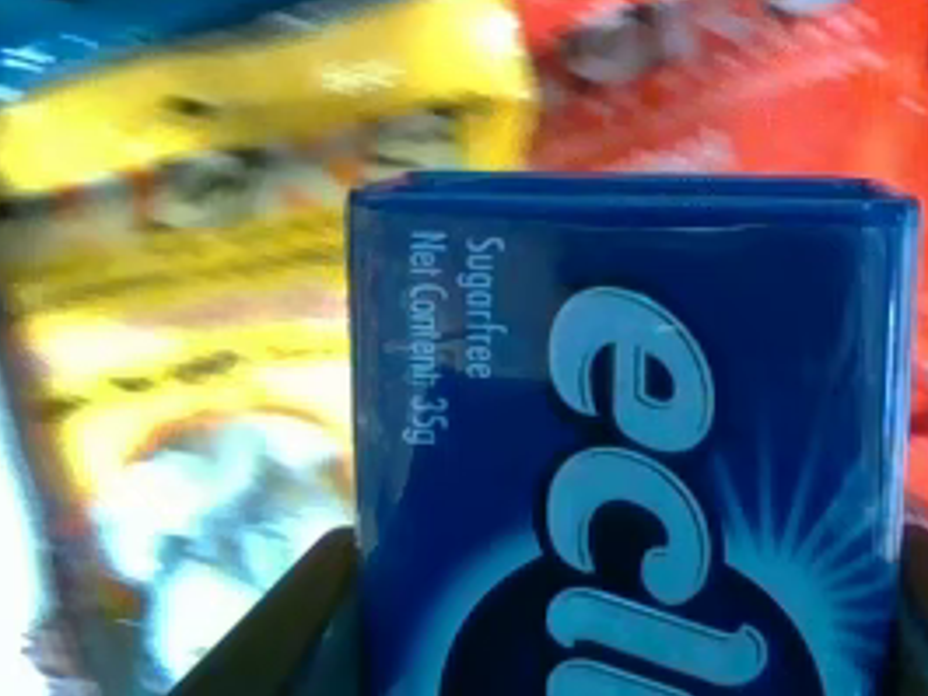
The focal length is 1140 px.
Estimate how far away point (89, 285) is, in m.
0.173
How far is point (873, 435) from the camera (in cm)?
7.2
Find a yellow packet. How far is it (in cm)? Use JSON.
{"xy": [155, 180], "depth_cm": 17.9}
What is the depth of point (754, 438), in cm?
7.3
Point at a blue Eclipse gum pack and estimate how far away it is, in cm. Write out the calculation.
Position in the image: (639, 330)
Opposite edges: (358, 494), (898, 494)
Apparent size = 898 − 358 = 540 px
Actual size ≈ 3.6 cm
Distance = focal length × actual size / apparent size = 1140 × 3.6 / 540 = 7.6 cm
